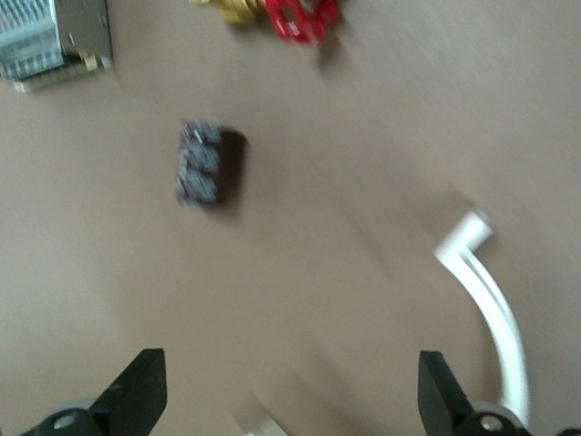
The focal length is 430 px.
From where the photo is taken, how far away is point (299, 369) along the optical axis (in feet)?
0.831

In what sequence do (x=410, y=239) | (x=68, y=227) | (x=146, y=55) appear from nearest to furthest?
(x=410, y=239) → (x=146, y=55) → (x=68, y=227)

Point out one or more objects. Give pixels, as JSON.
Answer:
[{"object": "white ring", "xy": [498, 312]}]

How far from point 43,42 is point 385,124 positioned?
0.742 feet

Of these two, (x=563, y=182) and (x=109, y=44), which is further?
(x=109, y=44)

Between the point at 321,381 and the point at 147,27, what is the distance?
24.5 cm

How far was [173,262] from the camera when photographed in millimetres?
289

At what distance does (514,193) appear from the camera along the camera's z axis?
19.1 centimetres

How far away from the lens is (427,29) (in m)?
0.201

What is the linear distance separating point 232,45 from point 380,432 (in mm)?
234

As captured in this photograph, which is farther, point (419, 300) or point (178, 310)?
point (178, 310)

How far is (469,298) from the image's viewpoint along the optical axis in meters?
0.205

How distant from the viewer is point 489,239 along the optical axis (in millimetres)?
198

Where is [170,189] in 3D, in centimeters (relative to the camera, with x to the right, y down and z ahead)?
(-7.7, -1.8, 28.3)

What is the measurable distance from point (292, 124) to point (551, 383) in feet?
0.600

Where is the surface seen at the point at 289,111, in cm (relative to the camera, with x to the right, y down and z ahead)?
(0.0, -5.9, 23.9)

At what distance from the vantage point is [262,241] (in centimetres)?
25.6

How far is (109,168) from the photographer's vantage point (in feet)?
1.006
